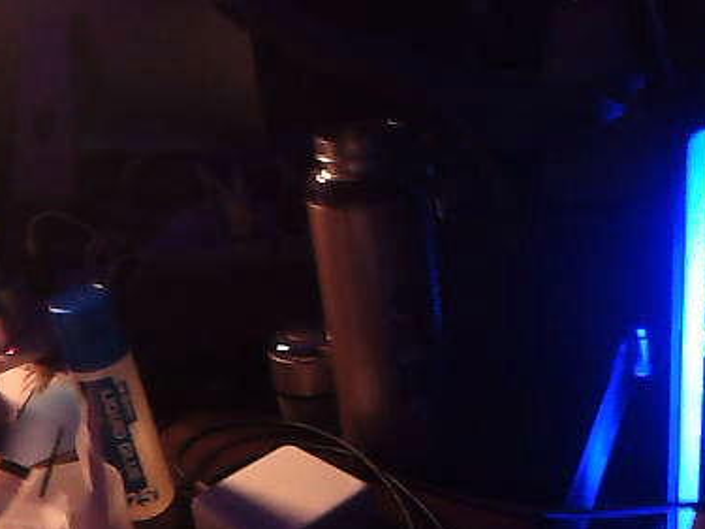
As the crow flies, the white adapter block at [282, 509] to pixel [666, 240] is 16.1 in.
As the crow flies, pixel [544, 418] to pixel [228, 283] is 16.7 in.
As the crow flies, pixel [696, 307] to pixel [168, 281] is 20.7 in.
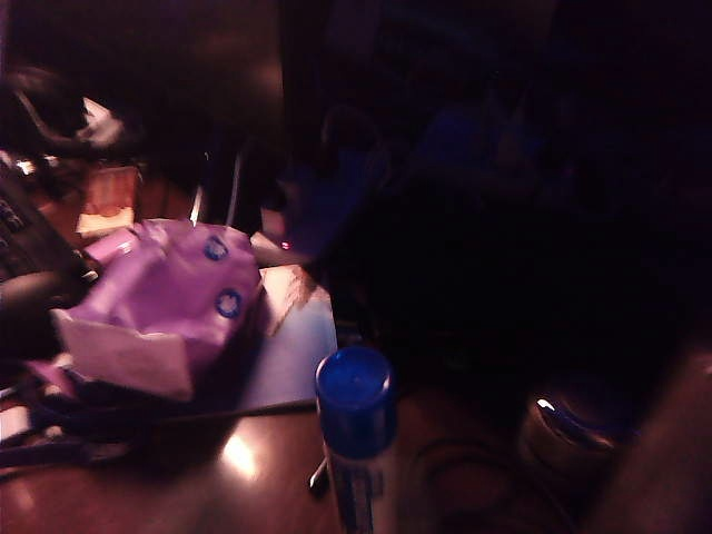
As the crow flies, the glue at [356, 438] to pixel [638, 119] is 20.4 in.
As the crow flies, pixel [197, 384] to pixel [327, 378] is 6.9 in.
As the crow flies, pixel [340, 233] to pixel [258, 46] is 8.3 in.
